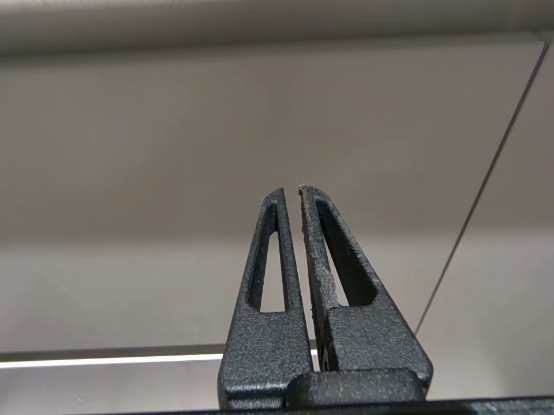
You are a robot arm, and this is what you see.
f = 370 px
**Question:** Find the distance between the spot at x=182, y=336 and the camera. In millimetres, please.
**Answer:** 387 mm

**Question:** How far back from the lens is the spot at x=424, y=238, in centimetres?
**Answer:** 30.5 cm

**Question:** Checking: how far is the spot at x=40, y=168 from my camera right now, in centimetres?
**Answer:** 23.3 cm

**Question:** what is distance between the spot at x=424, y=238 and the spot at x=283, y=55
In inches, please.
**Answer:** 7.5 in

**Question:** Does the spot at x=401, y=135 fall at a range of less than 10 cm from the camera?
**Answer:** no

